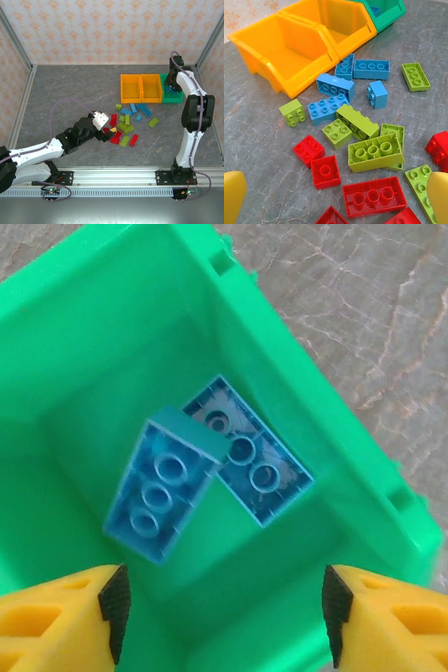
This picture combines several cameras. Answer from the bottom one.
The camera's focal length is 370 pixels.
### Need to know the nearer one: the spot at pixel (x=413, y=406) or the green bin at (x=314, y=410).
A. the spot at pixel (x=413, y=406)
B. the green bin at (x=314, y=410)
B

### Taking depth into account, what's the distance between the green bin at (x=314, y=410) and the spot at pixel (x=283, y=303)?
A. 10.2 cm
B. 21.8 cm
A

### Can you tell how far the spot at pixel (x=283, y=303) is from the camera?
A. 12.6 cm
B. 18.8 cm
B

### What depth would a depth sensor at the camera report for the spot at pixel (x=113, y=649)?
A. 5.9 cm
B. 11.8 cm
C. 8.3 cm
C

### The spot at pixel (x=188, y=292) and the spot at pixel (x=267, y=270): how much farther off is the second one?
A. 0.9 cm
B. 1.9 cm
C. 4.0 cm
C

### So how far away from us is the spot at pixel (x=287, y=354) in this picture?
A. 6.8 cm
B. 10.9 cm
B

